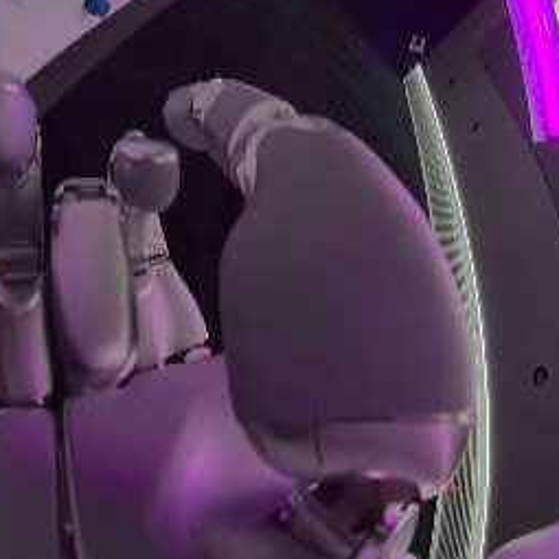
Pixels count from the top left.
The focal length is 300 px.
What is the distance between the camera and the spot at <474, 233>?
Around 135.3 cm.
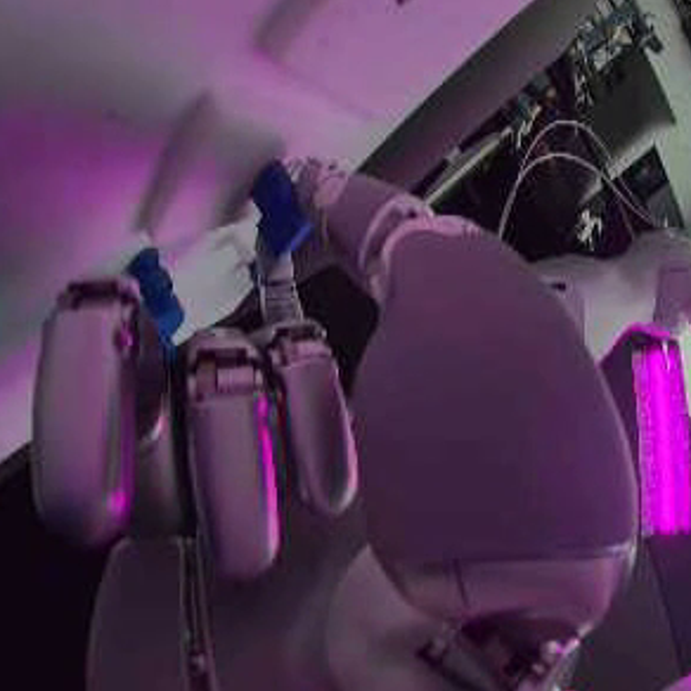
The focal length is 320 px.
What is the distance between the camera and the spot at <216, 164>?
Around 9.1 cm.
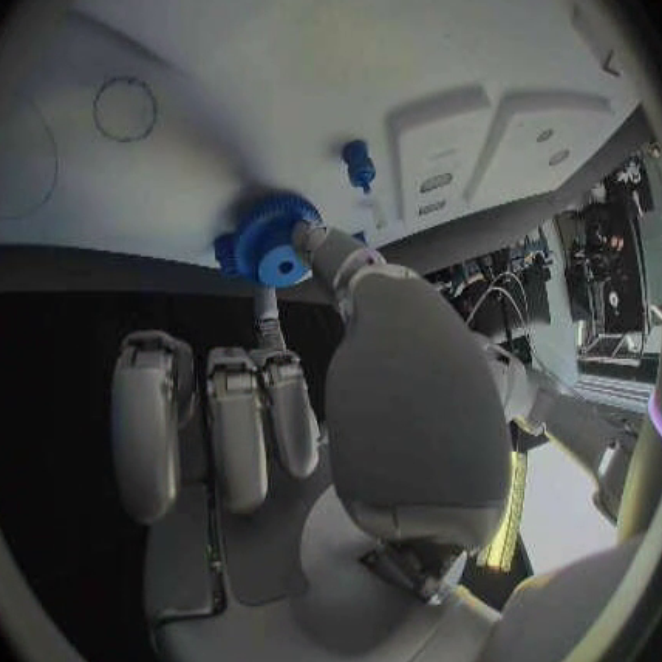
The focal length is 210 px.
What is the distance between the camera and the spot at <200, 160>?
Around 6.6 cm.
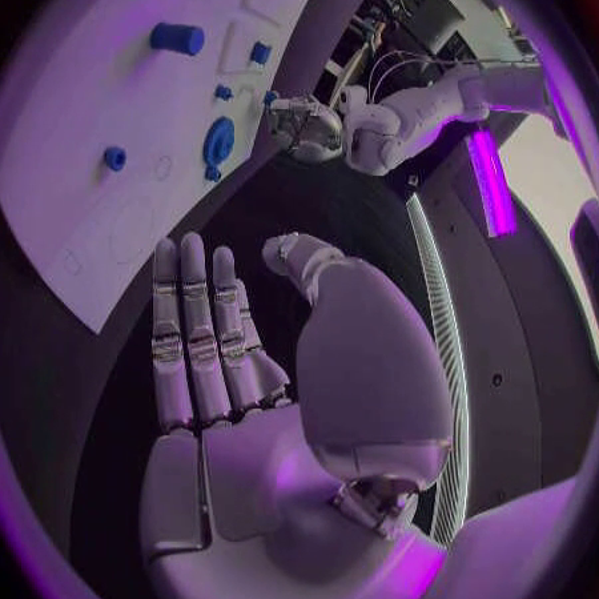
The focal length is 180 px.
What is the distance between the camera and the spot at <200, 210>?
Around 27.3 cm.
